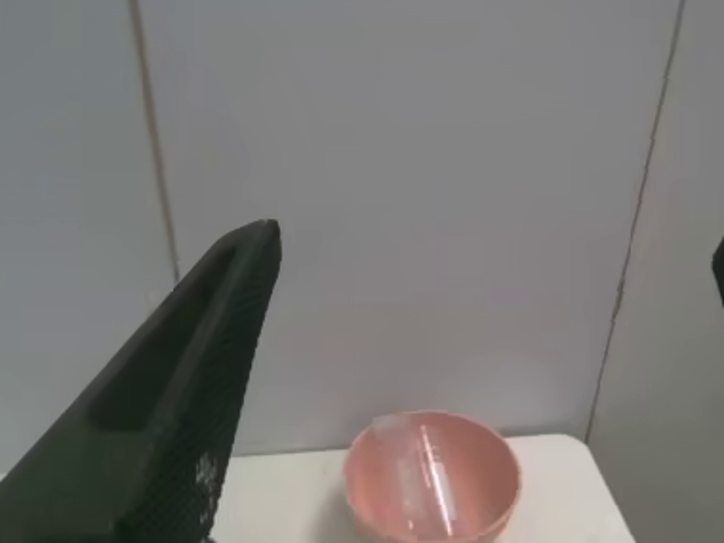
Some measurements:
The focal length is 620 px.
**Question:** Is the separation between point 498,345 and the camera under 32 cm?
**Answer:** No.

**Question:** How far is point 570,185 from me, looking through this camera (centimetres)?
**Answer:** Looks like 51.9 cm.

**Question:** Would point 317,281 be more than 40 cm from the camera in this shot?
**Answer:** Yes.

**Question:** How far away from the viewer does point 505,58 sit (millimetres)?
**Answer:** It's roughly 465 mm from the lens.

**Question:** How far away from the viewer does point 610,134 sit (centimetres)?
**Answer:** About 49.9 cm.

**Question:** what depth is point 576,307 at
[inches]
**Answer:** I'd say 22.8 in.

